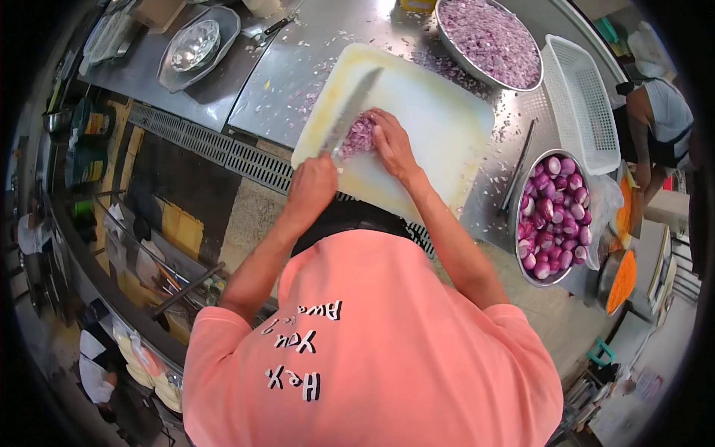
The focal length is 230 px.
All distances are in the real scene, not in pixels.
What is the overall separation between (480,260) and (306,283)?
0.940 feet

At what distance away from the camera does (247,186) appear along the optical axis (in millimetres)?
1403

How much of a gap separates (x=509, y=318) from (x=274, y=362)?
28.4cm

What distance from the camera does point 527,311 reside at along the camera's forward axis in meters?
1.936

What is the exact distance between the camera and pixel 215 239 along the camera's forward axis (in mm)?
1468

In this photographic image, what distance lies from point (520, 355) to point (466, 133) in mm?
461

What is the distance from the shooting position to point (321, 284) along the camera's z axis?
0.270 meters

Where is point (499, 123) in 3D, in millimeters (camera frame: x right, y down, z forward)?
(375, -265, 480)

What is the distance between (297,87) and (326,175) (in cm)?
27.7

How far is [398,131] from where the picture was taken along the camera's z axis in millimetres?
402

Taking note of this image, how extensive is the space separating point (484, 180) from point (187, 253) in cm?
202.0

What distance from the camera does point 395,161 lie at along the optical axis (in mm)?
397

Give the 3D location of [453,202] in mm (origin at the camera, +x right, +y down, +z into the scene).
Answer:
(216, -47, 484)

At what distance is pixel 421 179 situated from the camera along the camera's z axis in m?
0.411

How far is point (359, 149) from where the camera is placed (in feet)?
1.497

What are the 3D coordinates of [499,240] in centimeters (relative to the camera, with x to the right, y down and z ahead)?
(39.5, 4.8, 55.4)

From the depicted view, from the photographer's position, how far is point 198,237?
1.470m

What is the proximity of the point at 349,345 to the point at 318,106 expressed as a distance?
45.1cm
